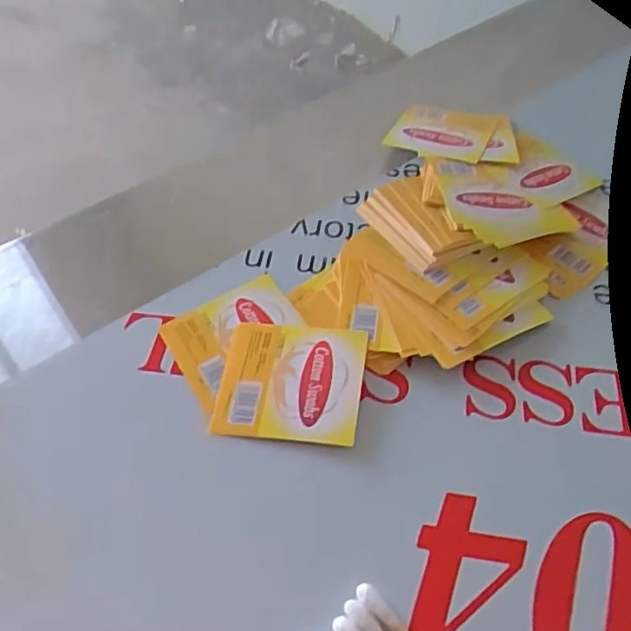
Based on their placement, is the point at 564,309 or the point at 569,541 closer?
the point at 569,541

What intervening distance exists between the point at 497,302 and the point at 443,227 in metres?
0.03

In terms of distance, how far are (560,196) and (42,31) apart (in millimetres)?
1288

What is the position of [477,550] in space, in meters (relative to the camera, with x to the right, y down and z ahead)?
(0.042, 0.062, 0.164)

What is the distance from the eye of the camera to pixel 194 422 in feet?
0.62

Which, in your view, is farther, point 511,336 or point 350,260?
point 350,260

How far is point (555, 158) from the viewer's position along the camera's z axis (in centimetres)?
25.1

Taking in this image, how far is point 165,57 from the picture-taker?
1224 mm

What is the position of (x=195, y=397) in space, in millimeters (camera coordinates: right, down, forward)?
(-37, 26, 195)

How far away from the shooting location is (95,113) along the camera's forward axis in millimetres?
1025

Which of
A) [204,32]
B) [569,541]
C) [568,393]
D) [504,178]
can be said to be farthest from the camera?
[204,32]

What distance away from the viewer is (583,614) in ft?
0.50

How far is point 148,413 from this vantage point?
0.632ft

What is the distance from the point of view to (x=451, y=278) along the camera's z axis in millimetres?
209

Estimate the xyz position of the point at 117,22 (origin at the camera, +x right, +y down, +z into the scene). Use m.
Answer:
(-0.377, -0.558, 1.188)

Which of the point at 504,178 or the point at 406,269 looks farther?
the point at 504,178

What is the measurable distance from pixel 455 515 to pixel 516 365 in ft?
0.18

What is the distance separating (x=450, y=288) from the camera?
0.21 meters

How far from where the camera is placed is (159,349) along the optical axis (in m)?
0.21

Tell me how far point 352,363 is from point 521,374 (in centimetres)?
5.3

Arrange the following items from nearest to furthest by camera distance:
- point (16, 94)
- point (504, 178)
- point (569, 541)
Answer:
point (569, 541) → point (504, 178) → point (16, 94)

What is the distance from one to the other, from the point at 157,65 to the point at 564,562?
1.30 meters
